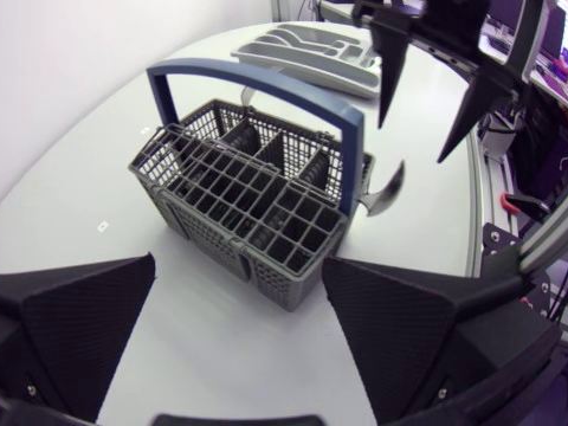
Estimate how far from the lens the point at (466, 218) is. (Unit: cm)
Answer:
35
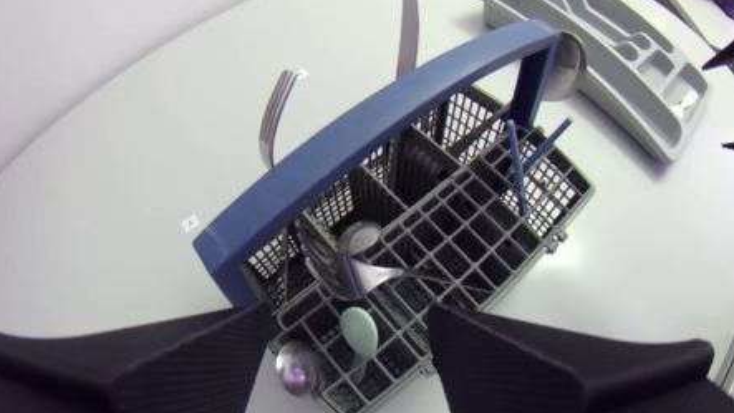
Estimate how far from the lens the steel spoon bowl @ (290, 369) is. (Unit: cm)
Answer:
16
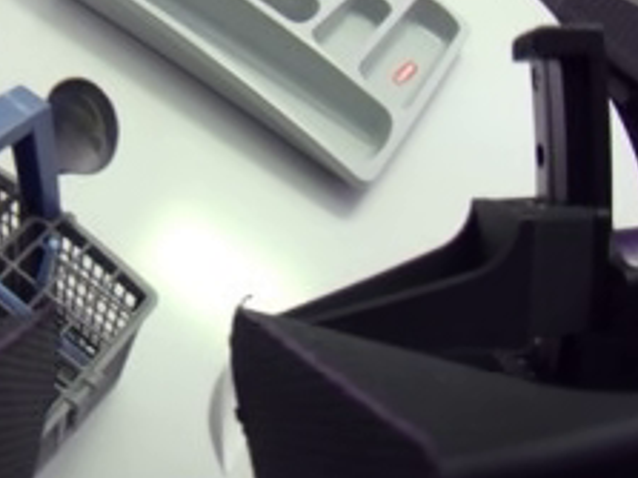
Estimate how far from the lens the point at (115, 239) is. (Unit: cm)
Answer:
43
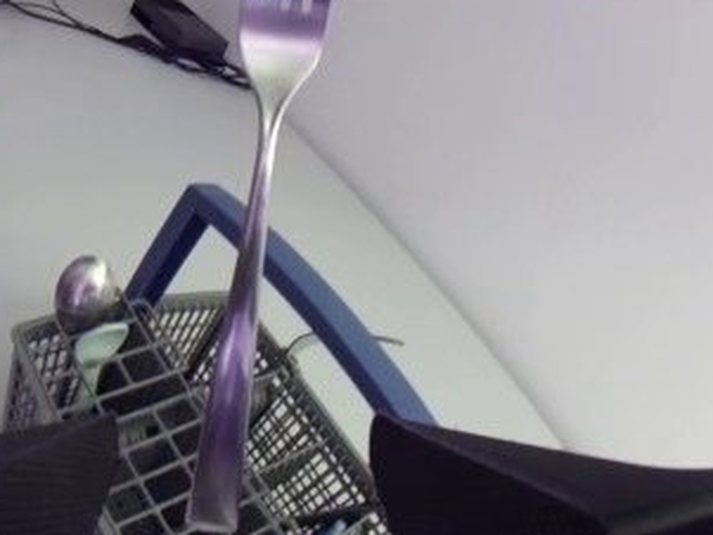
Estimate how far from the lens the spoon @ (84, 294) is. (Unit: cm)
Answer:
23
